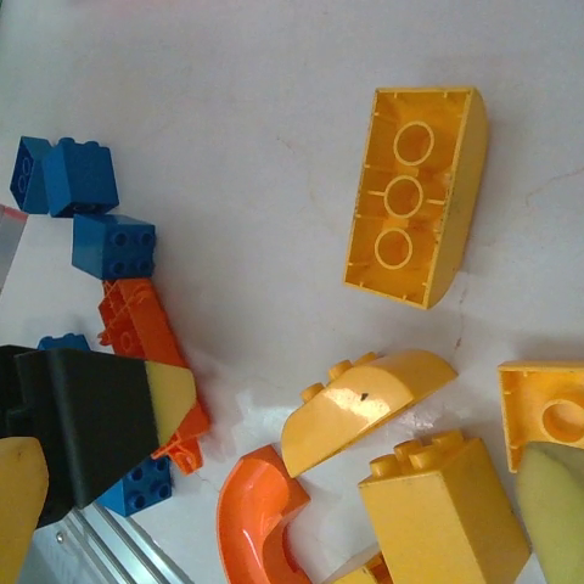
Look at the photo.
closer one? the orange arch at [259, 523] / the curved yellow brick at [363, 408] the curved yellow brick
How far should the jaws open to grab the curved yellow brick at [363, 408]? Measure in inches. 0.8 inches
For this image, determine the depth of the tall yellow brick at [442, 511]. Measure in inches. 5.3 inches
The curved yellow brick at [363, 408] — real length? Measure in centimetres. 6.4 centimetres
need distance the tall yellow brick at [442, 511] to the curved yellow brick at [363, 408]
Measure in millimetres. 36 millimetres
